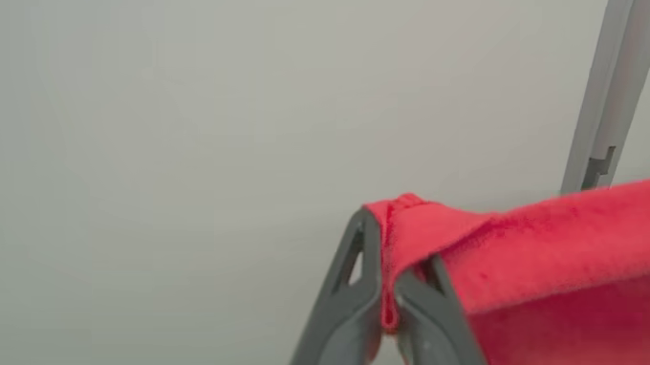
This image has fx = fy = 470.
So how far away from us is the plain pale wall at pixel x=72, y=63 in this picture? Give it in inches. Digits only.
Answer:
12.0
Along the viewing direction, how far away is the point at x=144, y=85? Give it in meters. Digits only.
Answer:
0.320
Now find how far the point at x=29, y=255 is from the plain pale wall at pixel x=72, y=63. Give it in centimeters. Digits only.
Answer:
15.1
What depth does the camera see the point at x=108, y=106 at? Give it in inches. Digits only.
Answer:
12.7
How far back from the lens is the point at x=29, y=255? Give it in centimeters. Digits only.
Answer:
36.5
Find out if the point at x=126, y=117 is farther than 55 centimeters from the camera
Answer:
No
